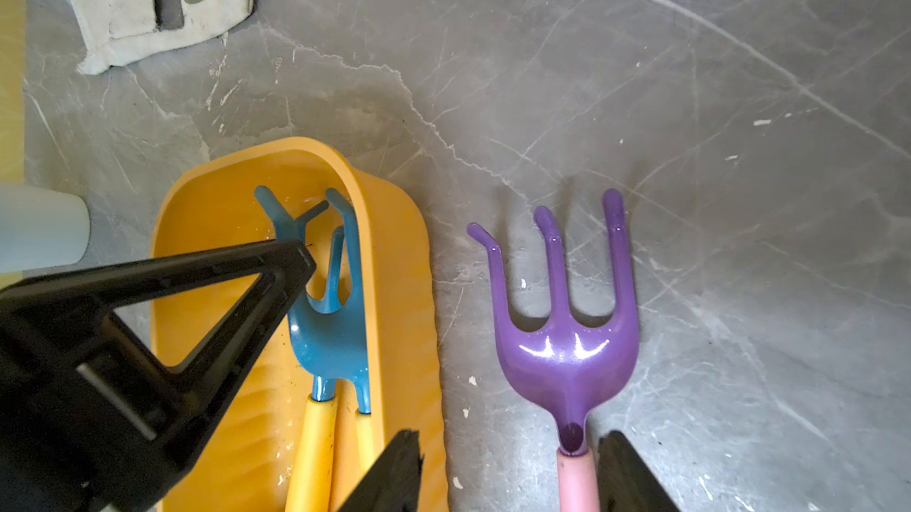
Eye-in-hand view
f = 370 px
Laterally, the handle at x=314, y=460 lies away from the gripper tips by 0.116 m left.
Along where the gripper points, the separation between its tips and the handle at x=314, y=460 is 0.082 m.
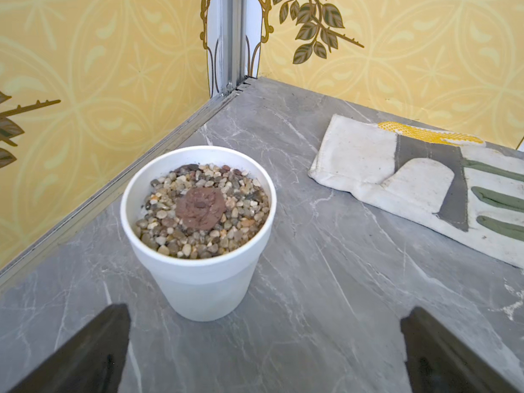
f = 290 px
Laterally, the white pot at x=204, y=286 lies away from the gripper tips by 0.031 m left.
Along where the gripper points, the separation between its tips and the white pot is 0.050 m.
